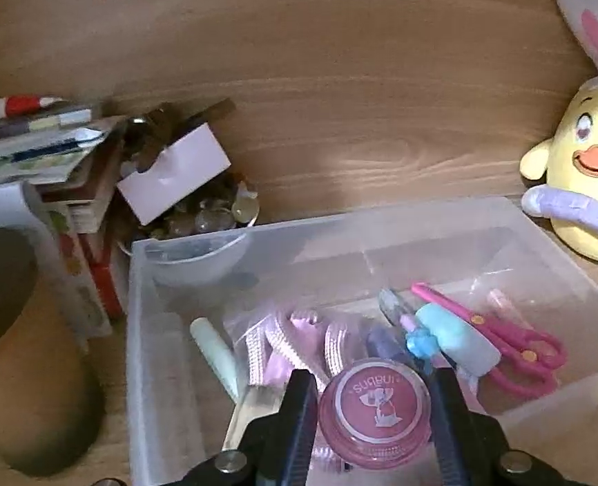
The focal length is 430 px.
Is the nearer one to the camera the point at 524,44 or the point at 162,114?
the point at 162,114

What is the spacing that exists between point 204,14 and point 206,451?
285 millimetres

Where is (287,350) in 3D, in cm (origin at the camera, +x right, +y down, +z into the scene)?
(-0.7, 5.5, 21.4)

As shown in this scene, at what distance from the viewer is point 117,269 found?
274 mm

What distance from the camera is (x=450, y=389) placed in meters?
0.098

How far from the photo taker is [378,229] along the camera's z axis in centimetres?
27.1

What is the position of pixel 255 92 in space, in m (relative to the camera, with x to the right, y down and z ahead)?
(-0.037, -0.117, 0.318)

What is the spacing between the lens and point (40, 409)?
6.70 inches

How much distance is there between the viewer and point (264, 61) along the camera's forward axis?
305 mm

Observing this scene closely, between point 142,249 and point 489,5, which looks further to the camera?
point 489,5

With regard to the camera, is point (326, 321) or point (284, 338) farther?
point (326, 321)

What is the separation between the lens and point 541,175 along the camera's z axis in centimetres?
38.2

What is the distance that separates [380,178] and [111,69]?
0.255 m

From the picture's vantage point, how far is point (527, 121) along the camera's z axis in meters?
0.378

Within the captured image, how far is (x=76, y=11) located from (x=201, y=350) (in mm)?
258

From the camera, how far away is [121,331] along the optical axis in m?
0.284

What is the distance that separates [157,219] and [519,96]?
1.128ft

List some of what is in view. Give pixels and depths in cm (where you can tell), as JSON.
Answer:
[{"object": "clear plastic bin", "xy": [146, 380]}, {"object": "small round pink jar", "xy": [376, 416], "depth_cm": 11.0}]
